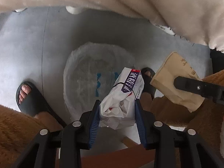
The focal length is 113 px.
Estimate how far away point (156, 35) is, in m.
0.61
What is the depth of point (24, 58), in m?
0.33
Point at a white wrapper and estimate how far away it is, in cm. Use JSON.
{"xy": [123, 100], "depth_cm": 10.9}
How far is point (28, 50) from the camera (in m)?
0.34
